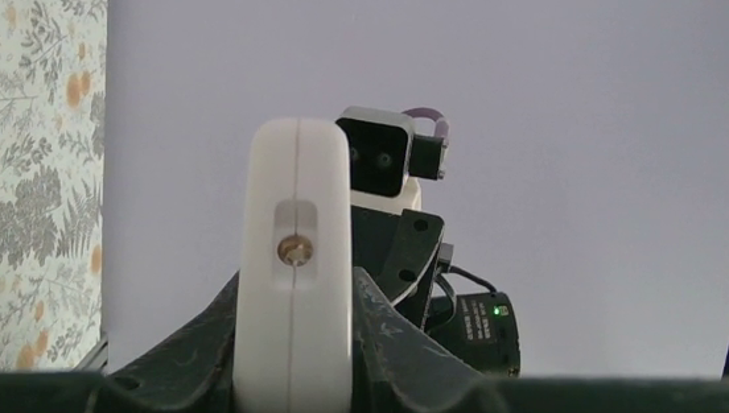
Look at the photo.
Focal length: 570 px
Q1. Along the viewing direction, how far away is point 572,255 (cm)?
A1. 86.9

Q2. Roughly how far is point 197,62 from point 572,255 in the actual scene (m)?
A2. 0.612

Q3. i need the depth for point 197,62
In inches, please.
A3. 30.3

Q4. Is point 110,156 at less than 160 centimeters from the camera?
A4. Yes

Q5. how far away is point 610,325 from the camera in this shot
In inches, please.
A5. 35.2

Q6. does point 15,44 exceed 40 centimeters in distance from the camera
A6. Yes

